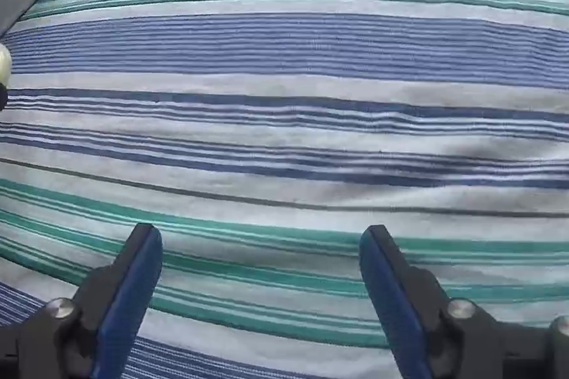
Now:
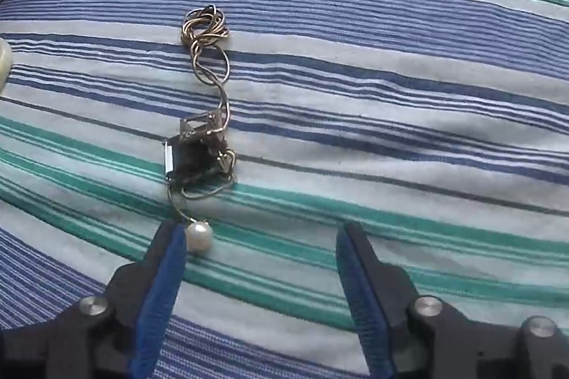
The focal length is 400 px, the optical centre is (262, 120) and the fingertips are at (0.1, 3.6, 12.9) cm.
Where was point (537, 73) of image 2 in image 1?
[532, 86]
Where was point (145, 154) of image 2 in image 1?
[173, 209]
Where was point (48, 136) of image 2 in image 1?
[67, 199]
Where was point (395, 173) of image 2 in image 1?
[418, 201]
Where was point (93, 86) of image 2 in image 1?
[106, 143]
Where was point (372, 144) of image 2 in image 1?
[395, 177]
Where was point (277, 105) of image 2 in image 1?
[300, 148]
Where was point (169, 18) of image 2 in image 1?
[172, 64]
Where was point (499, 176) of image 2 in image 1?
[511, 191]
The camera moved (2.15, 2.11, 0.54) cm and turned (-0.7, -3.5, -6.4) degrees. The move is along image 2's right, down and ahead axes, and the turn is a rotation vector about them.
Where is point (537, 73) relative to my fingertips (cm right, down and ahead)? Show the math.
In image 1: (532, 86)
Lens distortion: too large to triangulate
Depth: about 17.2 cm
Right of the camera: about 14.4 cm
Down from the camera: about -2.5 cm
From the fingertips = (right, down, depth) - fingertips = (14.4, -2.5, 17.2) - (0.1, 3.6, 12.9) = (14.3, -6.1, 4.3) cm
Between the fingers? no
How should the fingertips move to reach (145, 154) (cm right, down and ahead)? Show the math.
In image 1: (173, 209)
Lens distortion: small
With the camera's turn undone = (173, 209) rotated by (0.7, 3.5, 6.4) degrees = (190, 194)
Parallax in x = 190 - 145 = 45 px
Pixels from centre = 190 - 262 = -72 px
Depth = (focal length * move right - pixels from centre * move ahead) / parallax = (400 * 2.15 - (-72) * 0.54) / 45 = (860 - (-38.88)) / 45 = 898.88 / 45 = 20.0 cm
Right of the camera: about -6.0 cm
Down from the camera: about 1.8 cm
From the fingertips = (right, down, depth) - fingertips = (-6.0, 1.8, 20.0) - (0.1, 3.6, 12.9) = (-6.1, -1.8, 7.1) cm
Between the fingers? no
